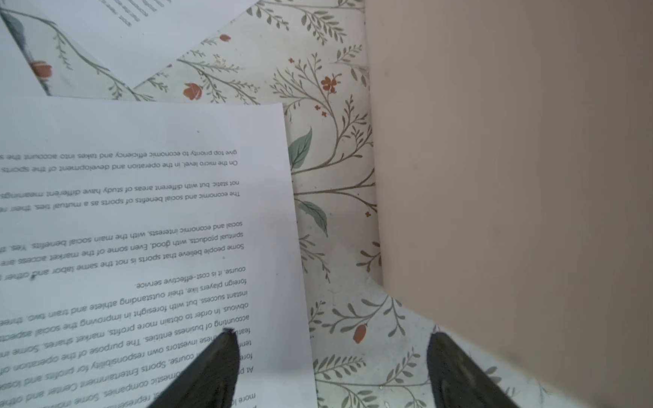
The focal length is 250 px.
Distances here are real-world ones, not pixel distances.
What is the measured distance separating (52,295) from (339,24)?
0.248 metres

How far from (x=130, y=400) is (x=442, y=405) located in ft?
0.471

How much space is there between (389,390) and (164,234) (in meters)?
0.163

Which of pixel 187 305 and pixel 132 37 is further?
pixel 132 37

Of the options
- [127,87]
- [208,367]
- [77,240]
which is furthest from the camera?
[127,87]

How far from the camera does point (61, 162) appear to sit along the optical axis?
0.139 m

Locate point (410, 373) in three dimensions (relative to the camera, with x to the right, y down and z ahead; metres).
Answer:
(0.056, 0.105, 0.165)

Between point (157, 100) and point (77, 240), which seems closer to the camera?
point (77, 240)

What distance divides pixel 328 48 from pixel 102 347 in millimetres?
228

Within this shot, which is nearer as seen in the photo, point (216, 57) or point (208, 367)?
point (208, 367)

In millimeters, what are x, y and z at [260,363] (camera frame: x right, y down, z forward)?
(-37, 84, 143)

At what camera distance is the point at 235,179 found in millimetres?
161

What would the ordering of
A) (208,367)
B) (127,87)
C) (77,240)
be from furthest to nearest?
(127,87) > (77,240) > (208,367)

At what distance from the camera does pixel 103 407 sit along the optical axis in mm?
123

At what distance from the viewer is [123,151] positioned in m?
0.148

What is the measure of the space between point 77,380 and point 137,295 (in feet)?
0.131

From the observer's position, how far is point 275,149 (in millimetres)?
168

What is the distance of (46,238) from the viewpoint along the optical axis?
13.0 cm

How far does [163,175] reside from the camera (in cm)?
15.1

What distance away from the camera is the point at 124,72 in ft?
0.517

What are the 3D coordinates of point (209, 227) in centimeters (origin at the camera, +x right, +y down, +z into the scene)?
(-6.9, 1.3, 15.1)

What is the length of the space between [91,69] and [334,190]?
0.161 metres

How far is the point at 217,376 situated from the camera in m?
0.080
